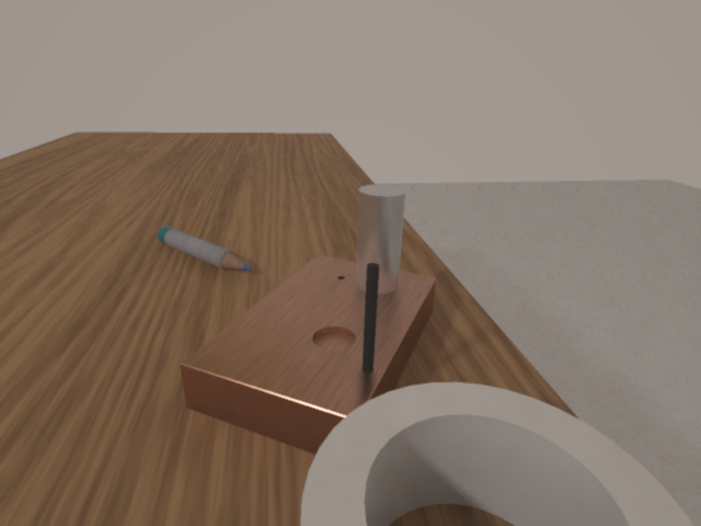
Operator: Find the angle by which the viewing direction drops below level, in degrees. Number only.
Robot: 24
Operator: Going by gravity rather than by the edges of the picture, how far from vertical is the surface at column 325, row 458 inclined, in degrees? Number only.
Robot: 90
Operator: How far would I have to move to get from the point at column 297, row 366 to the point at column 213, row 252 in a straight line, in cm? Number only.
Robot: 19.7
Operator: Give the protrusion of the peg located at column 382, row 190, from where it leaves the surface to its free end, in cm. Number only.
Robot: 6.6
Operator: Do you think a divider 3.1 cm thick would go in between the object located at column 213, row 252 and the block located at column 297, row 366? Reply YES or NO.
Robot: YES
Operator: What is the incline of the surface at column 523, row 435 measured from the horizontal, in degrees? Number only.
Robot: 90
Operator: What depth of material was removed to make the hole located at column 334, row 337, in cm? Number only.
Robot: 0.4
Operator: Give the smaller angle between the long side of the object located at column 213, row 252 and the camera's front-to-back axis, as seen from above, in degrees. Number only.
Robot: 53
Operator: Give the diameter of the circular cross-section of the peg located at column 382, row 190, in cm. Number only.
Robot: 2.9
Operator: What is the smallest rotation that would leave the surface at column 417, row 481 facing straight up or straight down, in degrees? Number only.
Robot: 90
